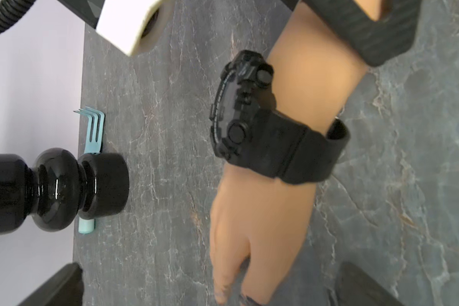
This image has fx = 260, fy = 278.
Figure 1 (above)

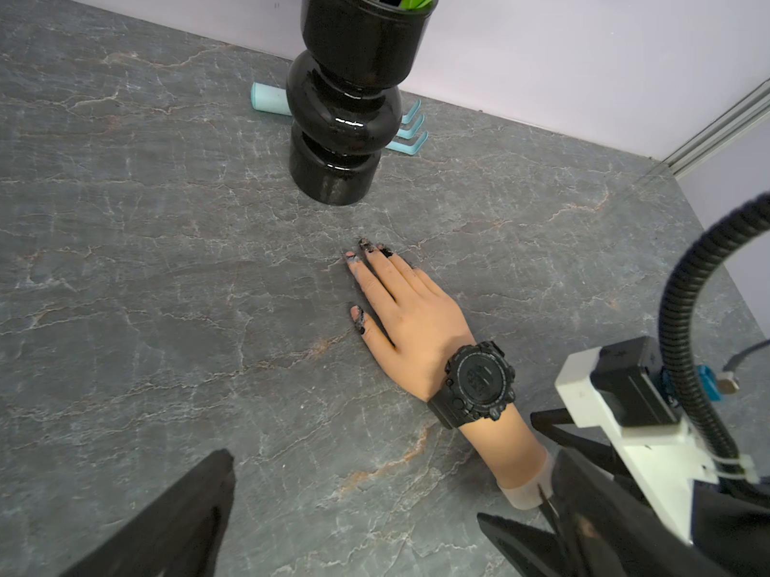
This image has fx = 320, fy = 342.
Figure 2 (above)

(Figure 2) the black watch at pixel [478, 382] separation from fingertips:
166 millimetres.
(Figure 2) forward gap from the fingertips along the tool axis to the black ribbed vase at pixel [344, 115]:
233 millimetres.
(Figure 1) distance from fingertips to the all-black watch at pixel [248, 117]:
58 millimetres.
